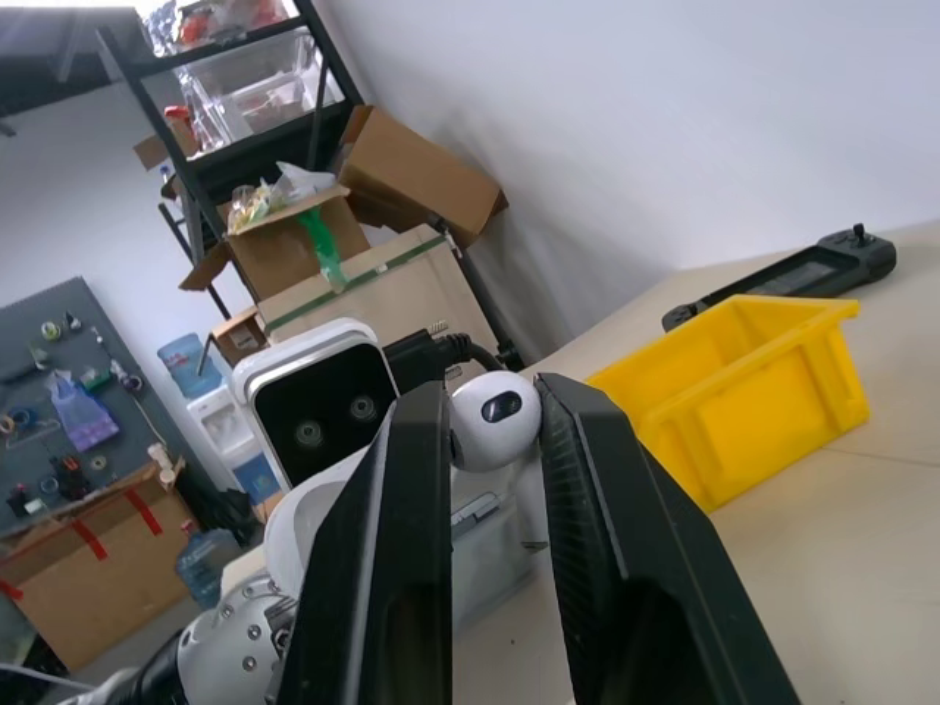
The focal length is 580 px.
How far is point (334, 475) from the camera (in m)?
0.165
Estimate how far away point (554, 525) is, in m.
0.083
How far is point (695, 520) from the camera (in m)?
0.065
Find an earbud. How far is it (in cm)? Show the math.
Position in the image: (497, 407)
Opposite edges: (496, 372), (496, 469)
Apparent span = 469 - 372 = 97 px
True span ≈ 1.6 cm
Depth = focal length × true span / apparent span = 580 × 1.6 / 97 = 9.6 cm
